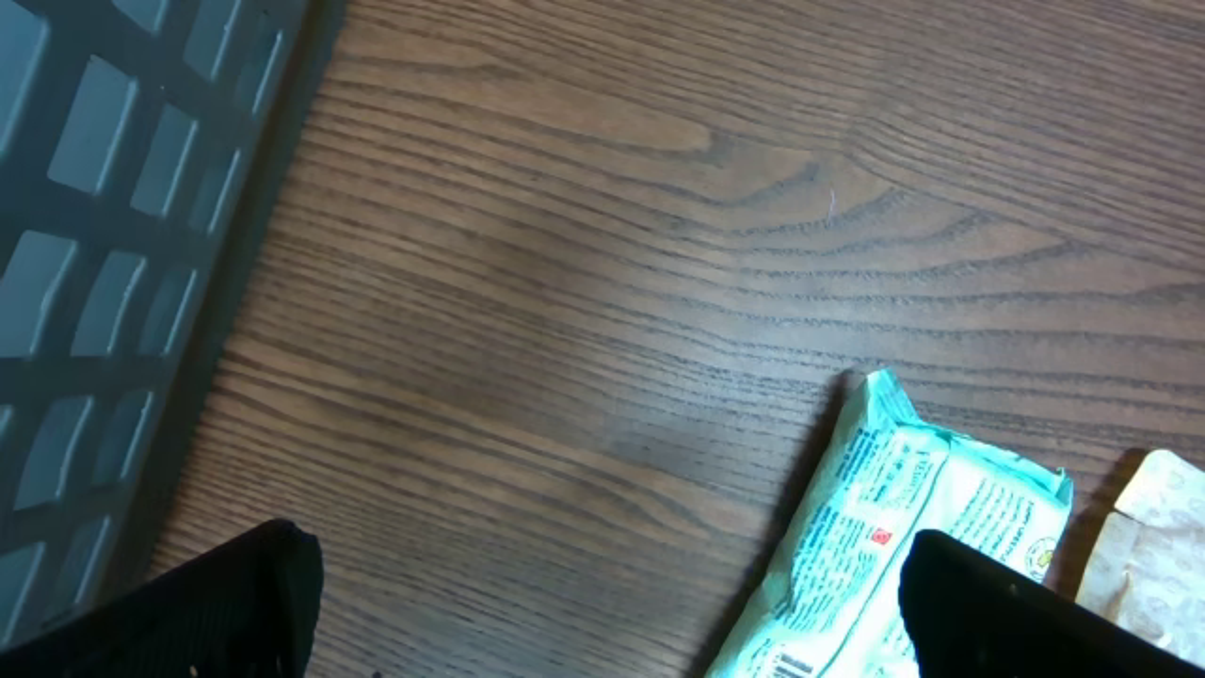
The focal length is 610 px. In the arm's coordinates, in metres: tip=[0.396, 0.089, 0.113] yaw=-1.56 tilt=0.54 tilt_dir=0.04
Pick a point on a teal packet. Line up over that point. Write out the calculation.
Teal packet: pixel (910, 479)
Spot straight below the gripper: (606, 465)
Error right in the image ≈ 0.091 m
Error up in the image ≈ 0.000 m
Image right, in the arm's axes = (cos(yaw), sin(yaw)) = (cos(-1.56), sin(-1.56)) = (0.011, -1.000)
Image up, in the arm's axes = (-sin(yaw), cos(yaw)) = (1.000, 0.011)
Move = error right · image right + error up · image up = 0.091 · (0.011, -1.000) + 0.000 · (1.000, 0.011) = (0.001, -0.091) m
Goal = tip + move = (0.396, 0.089) + (0.001, -0.091) = (0.397, -0.002) m
Distance to move = √(0.001² + (-0.091)²) = 0.091 m
Lined up already (within 0.02 m)? 0.091 ≥ 0.02, so no
